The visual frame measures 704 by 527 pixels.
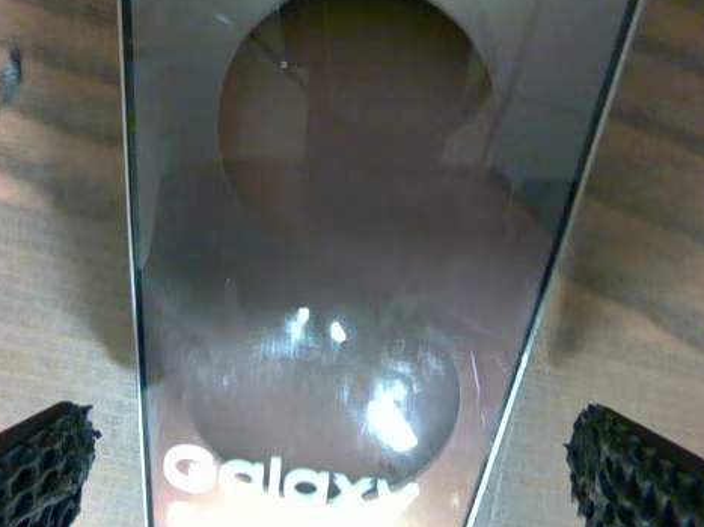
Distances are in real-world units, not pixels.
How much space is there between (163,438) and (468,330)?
0.251ft

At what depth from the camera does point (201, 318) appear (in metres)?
0.103

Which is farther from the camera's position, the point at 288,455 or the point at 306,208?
the point at 288,455

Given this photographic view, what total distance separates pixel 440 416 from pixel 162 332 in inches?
2.59

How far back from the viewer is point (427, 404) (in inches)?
4.45

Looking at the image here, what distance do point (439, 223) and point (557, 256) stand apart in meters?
0.025

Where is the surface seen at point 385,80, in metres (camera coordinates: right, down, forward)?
(0.006, -0.032, 0.084)

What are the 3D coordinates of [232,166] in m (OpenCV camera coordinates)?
(-0.022, -0.018, 0.090)

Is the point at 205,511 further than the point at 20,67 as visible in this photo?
Yes

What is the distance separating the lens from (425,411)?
0.374 feet

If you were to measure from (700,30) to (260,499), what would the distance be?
5.32 inches

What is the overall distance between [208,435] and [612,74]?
113mm

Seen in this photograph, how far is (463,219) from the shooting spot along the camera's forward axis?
0.095 m

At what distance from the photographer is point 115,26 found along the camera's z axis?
80mm

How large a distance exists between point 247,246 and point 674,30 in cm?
8.4

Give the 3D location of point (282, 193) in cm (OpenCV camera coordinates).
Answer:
(-1.3, -1.3, 9.3)

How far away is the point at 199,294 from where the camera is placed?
0.101 meters

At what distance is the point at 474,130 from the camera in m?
0.088

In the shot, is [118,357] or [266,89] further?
[118,357]

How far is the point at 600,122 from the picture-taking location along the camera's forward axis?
0.088m

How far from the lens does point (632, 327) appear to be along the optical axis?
0.105 m
